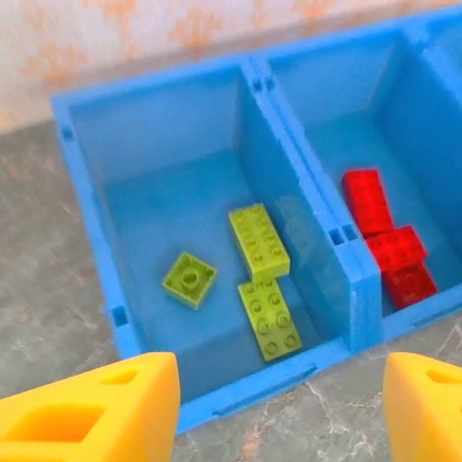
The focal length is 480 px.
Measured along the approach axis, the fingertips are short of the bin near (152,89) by 28.8 centimeters.
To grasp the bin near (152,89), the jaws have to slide left.
